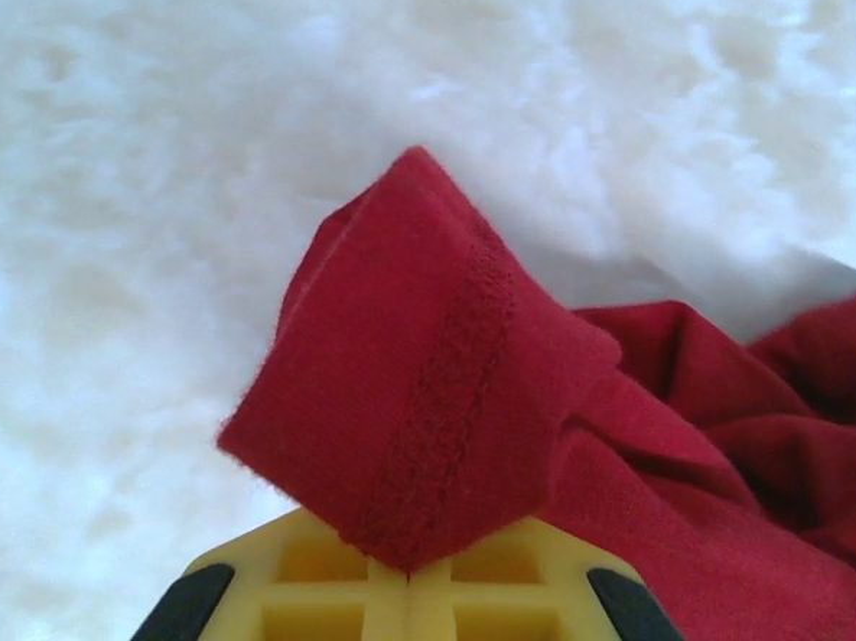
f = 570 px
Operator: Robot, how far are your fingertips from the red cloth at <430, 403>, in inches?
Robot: roughly 1.3 in
